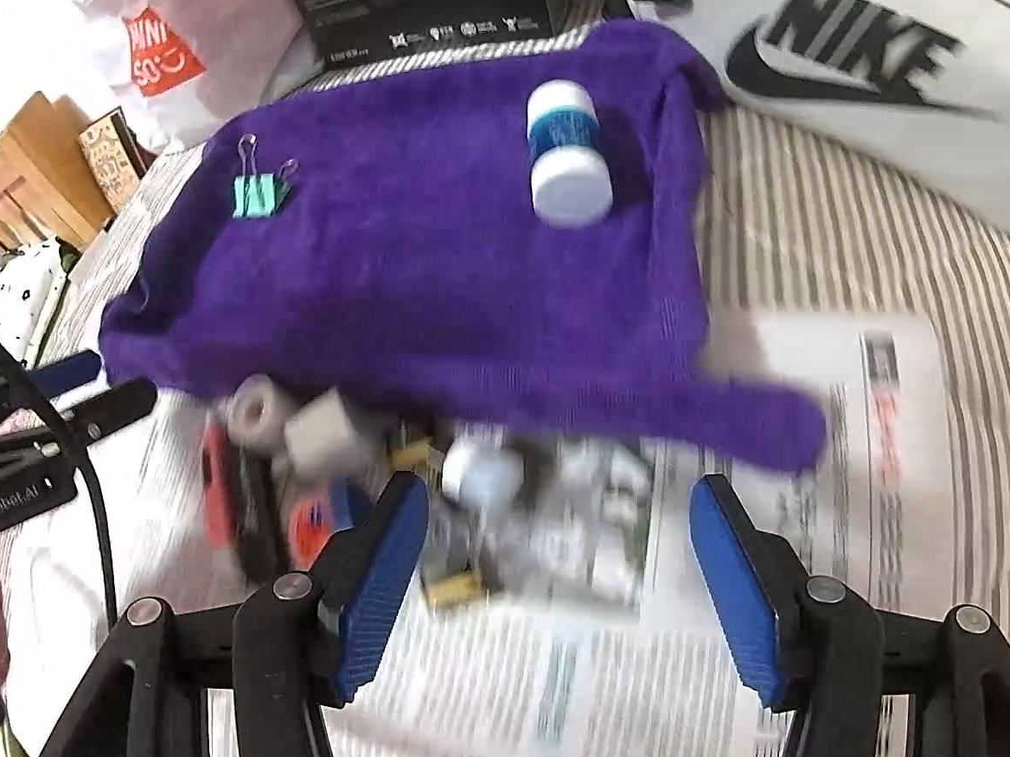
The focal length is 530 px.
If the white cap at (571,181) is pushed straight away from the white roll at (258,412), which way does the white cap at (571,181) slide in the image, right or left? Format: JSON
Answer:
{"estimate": "right"}
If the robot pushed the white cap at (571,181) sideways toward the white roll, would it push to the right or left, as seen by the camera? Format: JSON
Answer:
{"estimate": "left"}
